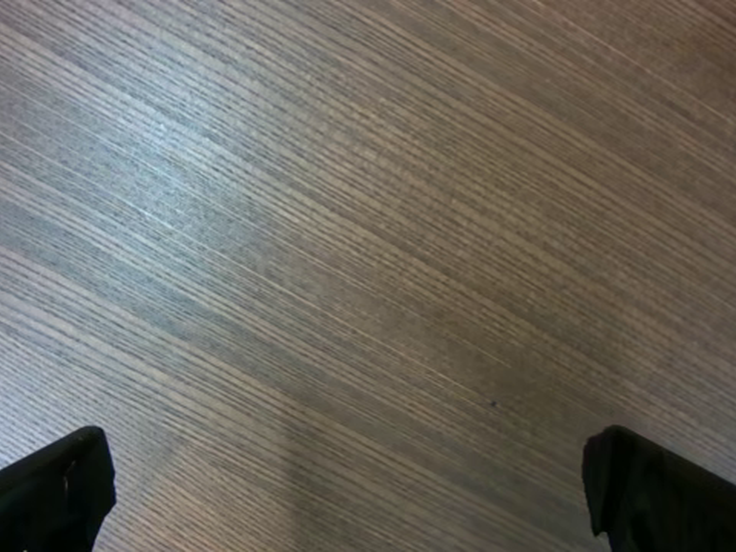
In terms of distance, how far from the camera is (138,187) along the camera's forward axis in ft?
0.611

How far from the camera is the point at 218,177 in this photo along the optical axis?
18.8cm

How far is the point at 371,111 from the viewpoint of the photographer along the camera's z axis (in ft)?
0.629

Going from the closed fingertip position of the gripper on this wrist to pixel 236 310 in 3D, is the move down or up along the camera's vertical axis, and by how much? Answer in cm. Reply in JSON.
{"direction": "up", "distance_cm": 2.1}

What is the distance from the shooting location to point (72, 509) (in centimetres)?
8.1

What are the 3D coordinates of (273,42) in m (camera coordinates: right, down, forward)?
(-0.036, -0.090, 0.189)

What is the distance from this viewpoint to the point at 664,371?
19.8cm

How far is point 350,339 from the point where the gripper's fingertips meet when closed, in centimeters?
9.6

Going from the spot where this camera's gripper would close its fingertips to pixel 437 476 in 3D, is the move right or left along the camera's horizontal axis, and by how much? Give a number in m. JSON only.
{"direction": "right", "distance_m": 0.030}

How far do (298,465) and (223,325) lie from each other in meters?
0.061

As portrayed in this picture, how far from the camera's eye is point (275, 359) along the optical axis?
0.620 ft

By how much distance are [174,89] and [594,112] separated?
0.535ft

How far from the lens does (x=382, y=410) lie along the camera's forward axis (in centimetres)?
19.2

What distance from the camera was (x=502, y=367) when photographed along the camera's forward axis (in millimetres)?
194

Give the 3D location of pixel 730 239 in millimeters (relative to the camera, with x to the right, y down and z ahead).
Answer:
(145, -14, 200)

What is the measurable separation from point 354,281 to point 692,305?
0.135 metres

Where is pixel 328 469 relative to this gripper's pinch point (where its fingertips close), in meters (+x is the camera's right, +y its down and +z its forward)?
(-0.012, 0.040, 0.095)

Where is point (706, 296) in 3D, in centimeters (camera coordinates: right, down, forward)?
(13.5, 0.8, 19.9)

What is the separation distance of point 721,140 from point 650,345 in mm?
87

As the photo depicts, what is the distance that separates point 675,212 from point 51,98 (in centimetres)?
24.6

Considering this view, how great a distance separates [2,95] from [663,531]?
0.238 m

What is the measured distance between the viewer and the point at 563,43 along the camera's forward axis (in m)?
0.196
